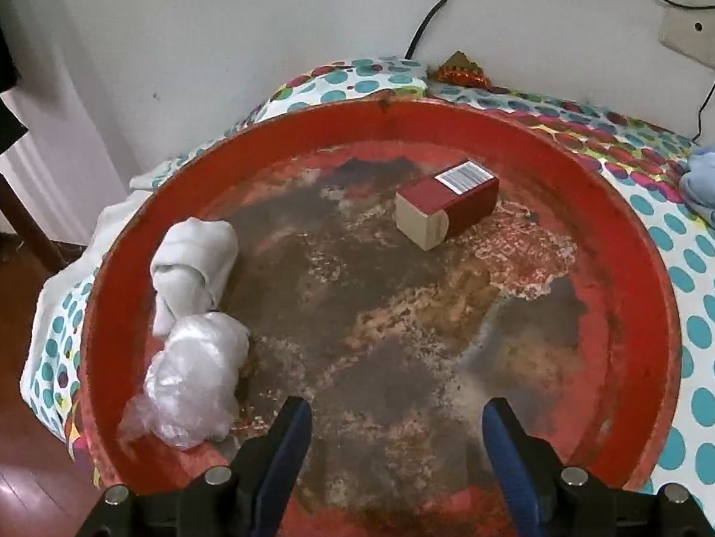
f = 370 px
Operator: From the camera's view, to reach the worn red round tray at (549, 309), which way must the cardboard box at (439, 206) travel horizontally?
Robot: right
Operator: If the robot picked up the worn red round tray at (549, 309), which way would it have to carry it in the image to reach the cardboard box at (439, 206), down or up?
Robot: up
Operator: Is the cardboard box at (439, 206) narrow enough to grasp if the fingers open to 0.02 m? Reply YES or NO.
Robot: NO
